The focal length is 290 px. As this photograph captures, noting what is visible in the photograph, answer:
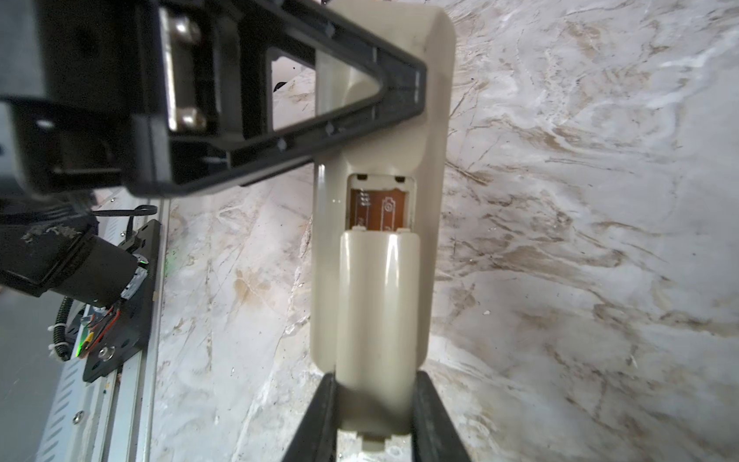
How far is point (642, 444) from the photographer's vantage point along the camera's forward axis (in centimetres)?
13.2

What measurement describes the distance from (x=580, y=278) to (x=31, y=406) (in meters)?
0.53

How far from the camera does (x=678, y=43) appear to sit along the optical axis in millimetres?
232

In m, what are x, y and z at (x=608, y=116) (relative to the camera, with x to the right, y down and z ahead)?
(0.187, -0.084, 0.224)

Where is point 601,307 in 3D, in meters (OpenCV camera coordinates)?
(0.130, 0.039, 0.163)

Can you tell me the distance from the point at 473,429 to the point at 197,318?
26.2cm

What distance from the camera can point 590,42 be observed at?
0.27 meters

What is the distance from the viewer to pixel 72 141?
0.237 ft

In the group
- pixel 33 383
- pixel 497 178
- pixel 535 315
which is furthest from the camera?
pixel 33 383

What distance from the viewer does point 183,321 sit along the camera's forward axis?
302mm

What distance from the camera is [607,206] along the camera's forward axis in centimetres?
19.0

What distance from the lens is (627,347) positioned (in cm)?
15.0

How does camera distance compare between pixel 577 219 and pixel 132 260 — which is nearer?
pixel 577 219

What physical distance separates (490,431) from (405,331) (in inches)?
4.44

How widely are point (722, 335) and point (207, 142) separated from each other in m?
0.23

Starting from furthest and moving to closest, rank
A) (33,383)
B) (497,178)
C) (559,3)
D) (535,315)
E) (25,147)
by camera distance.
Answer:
1. (33,383)
2. (559,3)
3. (497,178)
4. (535,315)
5. (25,147)

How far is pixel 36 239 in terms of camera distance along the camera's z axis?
0.27m

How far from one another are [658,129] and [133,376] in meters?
0.48

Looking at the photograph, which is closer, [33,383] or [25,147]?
[25,147]

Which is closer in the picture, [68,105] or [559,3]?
[68,105]

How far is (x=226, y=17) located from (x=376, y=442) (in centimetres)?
12.4

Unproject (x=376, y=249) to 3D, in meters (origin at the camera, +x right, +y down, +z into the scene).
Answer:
(0.002, 0.005, 0.088)

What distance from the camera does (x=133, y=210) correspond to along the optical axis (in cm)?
43.9
